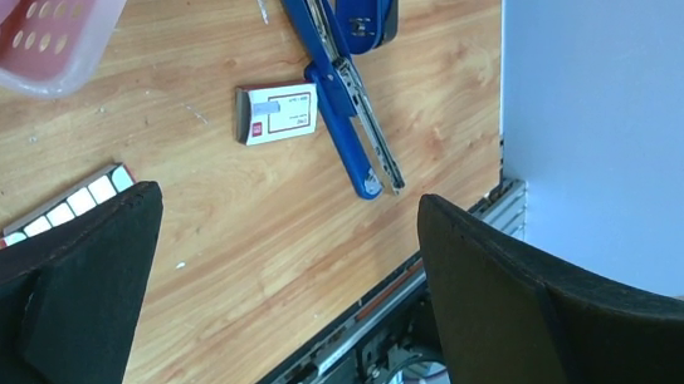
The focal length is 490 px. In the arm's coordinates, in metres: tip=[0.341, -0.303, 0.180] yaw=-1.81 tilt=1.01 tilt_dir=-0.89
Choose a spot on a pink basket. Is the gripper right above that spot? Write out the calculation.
Pink basket: at (50, 44)
Going straight down, the gripper lands at: (79, 139)
Offset right in the image ≈ -0.034 m
Offset up in the image ≈ 0.048 m
Image right, in the arm's axes = (cos(yaw), sin(yaw)) = (cos(-1.81), sin(-1.81)) = (-0.237, -0.972)
Image up, in the arm's axes = (-sin(yaw), cos(yaw)) = (0.972, -0.237)
Move = offset right × image right + offset up × image up = -0.034 × (-0.237, -0.972) + 0.048 × (0.972, -0.237) = (0.055, 0.022) m
Target = tip + move = (0.341, -0.303) + (0.055, 0.022) = (0.396, -0.281) m
Length of the move = √(0.055² + 0.022²) = 0.059 m
Lined up (within 0.02 m)? 0.059 ≥ 0.02, so no
